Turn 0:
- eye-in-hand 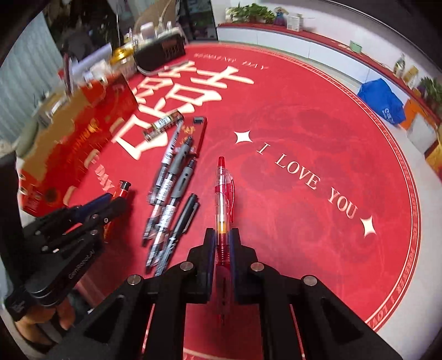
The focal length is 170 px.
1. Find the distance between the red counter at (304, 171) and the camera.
18.8 centimeters.
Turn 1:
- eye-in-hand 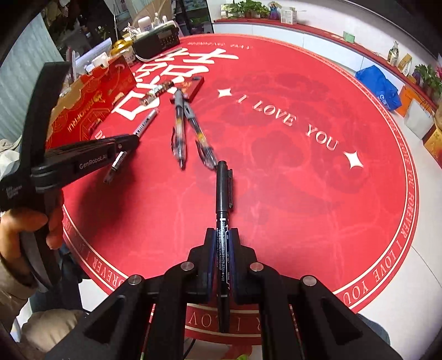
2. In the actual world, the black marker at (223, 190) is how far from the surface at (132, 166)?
12.5 centimeters.
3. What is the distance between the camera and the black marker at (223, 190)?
13.3 centimeters.
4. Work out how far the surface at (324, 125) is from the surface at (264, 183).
11.5 centimeters.
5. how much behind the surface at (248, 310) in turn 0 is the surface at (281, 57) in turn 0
18.7 centimeters.
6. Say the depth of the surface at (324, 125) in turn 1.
17.0 centimeters.
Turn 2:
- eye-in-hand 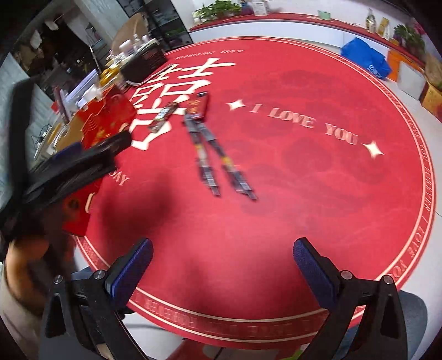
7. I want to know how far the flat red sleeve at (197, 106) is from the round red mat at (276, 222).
19.3 centimeters.
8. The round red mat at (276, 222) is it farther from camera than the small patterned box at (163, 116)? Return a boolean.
False
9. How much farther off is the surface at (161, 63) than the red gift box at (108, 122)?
17.1 centimeters.
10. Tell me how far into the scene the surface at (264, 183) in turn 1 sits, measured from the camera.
15.0 centimeters.
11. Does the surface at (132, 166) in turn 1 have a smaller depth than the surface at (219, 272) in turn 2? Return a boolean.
False
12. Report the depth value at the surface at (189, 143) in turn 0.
21.0 centimeters.
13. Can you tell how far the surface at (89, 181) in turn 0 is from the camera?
23.9 centimeters.
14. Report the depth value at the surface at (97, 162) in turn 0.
25.5 centimeters.
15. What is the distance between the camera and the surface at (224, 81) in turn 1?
23.6 centimeters.
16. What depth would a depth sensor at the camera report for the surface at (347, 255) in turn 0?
14.0 centimeters.
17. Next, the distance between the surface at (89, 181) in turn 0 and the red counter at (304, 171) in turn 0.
34.2 centimeters.
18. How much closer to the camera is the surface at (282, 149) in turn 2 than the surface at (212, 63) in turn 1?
11.0 centimeters.
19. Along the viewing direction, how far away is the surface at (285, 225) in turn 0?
16.7 centimeters.
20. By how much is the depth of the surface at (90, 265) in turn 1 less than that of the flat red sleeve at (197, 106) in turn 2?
9.3 centimeters.
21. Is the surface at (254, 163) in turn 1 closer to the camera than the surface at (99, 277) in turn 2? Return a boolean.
False
